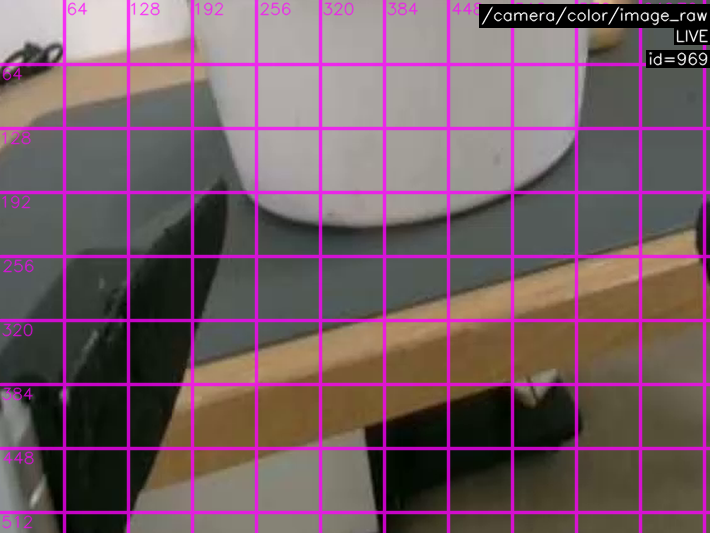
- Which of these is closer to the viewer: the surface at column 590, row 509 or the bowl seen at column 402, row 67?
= bowl seen at column 402, row 67
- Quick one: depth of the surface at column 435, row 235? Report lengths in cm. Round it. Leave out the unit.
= 28
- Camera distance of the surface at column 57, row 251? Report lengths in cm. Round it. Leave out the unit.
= 33
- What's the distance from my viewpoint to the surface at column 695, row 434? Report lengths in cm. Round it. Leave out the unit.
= 120
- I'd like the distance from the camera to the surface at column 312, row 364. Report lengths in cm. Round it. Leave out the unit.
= 23
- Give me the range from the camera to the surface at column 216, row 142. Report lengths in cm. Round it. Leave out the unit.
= 43
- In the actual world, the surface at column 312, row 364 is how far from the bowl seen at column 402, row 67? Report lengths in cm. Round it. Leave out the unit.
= 10
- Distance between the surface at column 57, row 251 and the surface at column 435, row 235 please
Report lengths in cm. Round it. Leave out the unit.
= 20
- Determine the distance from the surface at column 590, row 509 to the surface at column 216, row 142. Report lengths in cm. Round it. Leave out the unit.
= 96
